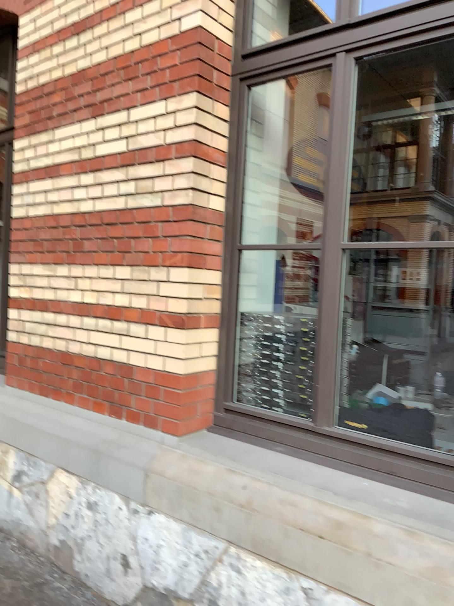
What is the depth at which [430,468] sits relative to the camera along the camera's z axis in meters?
1.83

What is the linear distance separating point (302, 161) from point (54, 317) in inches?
88.5

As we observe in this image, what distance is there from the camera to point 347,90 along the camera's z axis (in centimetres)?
209

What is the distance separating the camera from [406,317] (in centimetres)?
479

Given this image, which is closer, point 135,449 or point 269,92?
point 135,449

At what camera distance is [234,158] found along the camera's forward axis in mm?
2375

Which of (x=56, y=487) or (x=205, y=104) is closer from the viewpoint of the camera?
(x=205, y=104)

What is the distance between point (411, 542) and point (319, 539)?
1.01 feet

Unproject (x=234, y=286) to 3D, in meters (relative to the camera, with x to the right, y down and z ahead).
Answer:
(0.04, -0.05, 2.43)

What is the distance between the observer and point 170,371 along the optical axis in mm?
2363

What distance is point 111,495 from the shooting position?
245 centimetres

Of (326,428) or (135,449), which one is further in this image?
(135,449)

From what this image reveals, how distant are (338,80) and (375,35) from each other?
8.6 inches

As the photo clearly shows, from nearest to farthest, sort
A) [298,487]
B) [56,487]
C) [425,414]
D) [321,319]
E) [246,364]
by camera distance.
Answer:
[298,487] < [425,414] < [321,319] < [246,364] < [56,487]

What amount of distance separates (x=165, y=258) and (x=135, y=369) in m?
0.57

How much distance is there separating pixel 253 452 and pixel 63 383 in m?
1.27

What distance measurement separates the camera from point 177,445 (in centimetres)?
225

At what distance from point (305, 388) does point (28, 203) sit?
2.00m

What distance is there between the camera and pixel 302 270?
13.2ft

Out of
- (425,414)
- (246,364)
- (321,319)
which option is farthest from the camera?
(246,364)

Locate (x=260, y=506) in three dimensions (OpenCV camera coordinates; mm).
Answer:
(128, 792, 1894)

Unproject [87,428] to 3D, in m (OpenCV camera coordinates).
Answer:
(-0.71, 0.68, 2.57)

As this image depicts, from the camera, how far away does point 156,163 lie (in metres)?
2.41
